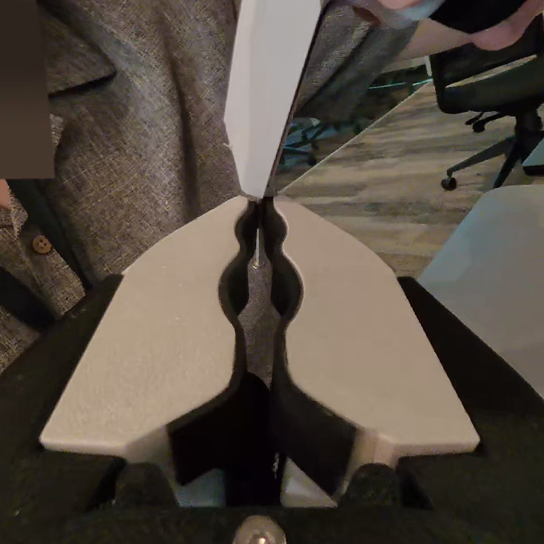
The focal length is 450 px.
**What depth would a depth sensor at the camera report for the spot at pixel (509, 295), in inches? Roughly is fine.**
15 inches.

**How far does the camera sit from the spot at pixel (290, 500), in inches? Roughly is fine.**
11 inches.

**Work out how far the spot at pixel (412, 327) is from the camera's viewpoint. Report lengths in inches. Roughly is fine.**
3 inches.

**The spot at pixel (438, 383) is how far from the camera, in inches? Roughly is fine.**
3 inches.

